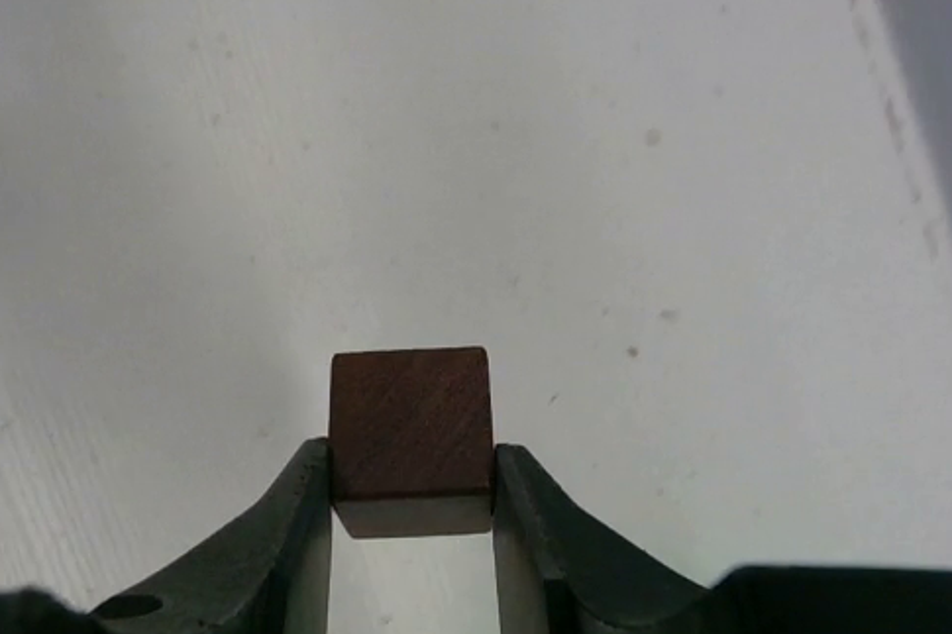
teleop here, will the dark brown cube at pixel (409,422) fit between the pads at 10 mm open?
Answer: No
What's the z-distance of the dark brown cube at pixel (409,422) from the camera?
Answer: Roughly 138 mm
